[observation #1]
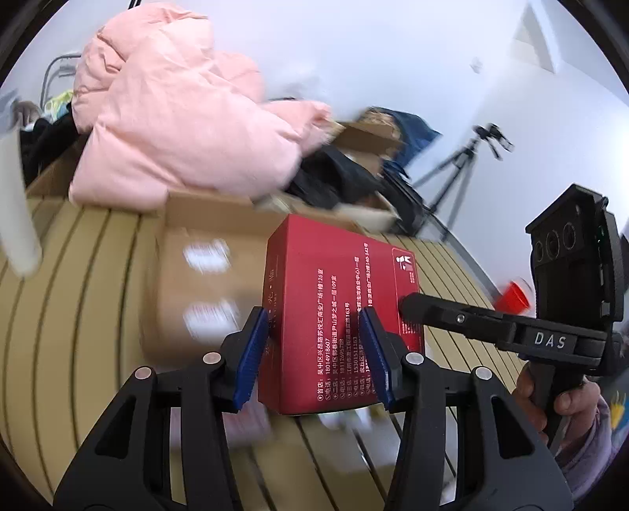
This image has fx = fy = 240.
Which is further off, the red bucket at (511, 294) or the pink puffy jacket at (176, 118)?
The red bucket

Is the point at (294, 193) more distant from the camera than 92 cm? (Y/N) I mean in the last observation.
N

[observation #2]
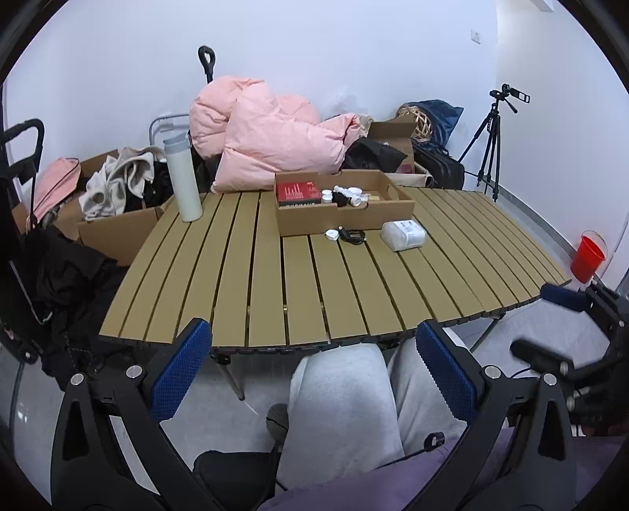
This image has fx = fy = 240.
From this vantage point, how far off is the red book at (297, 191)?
59.8 cm

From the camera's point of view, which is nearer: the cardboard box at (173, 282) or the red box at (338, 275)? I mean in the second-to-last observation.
The red box

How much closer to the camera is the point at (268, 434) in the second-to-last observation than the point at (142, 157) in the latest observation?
41.1 cm

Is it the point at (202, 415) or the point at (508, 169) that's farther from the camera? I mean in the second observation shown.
The point at (508, 169)

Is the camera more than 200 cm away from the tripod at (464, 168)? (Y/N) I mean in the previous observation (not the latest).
N

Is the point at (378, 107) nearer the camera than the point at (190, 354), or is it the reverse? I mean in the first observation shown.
The point at (190, 354)

